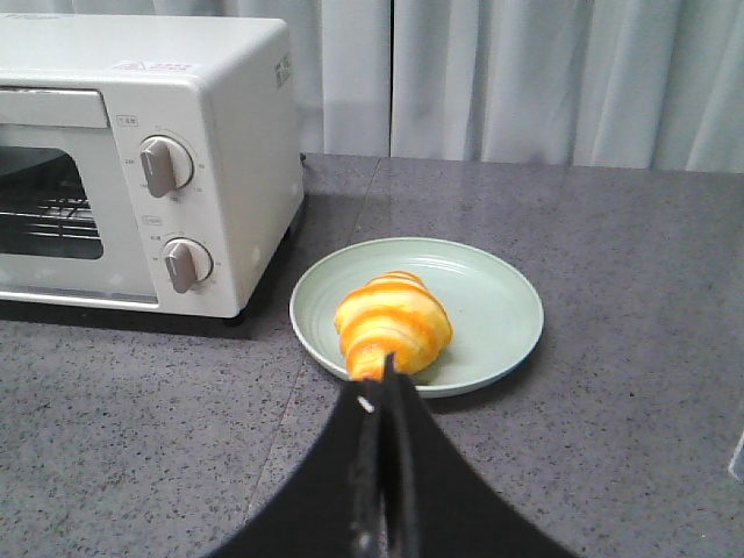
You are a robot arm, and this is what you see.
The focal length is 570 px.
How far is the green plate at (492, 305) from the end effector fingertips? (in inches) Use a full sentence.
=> From the fingertips, the distance to the green plate comes to 14.6 in.
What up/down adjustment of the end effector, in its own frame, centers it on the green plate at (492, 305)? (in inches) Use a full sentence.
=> The up/down offset of the green plate at (492, 305) from the tool axis, in the gripper frame, is 5.0 in down.
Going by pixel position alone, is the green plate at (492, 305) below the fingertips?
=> No.
